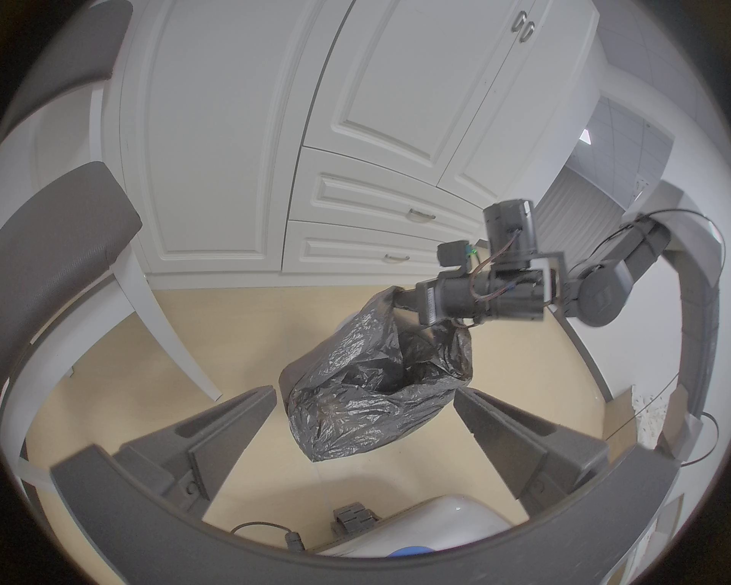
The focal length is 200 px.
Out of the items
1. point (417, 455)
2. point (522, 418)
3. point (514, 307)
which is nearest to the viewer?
point (522, 418)

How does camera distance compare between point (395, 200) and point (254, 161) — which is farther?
point (395, 200)

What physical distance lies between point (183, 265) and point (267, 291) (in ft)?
0.901

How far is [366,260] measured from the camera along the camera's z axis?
688 mm

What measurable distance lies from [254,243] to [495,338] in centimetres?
112.9

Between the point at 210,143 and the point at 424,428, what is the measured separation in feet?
2.823

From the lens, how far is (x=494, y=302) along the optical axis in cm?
18.7

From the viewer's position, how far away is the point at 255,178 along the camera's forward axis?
0.360 metres

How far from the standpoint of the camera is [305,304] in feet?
2.110

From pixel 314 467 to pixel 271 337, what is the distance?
13.89 inches

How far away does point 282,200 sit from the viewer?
0.424 meters

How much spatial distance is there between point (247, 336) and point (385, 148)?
1.985 feet

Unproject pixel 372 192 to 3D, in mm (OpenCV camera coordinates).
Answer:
(20, -268, 492)

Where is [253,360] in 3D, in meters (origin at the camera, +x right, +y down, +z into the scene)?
(-0.290, 0.174, 0.457)

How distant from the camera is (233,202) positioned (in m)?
0.378

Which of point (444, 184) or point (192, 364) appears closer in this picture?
point (192, 364)

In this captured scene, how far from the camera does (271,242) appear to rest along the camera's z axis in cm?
49.9

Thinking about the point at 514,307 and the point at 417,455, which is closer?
the point at 514,307

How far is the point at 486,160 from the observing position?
1.645ft

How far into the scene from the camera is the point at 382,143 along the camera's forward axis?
39.4 cm

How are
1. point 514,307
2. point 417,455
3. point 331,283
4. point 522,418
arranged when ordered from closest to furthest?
1. point 522,418
2. point 514,307
3. point 417,455
4. point 331,283

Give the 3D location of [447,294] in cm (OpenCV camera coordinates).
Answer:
(9.9, 0.1, 22.6)

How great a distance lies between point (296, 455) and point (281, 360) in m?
0.239
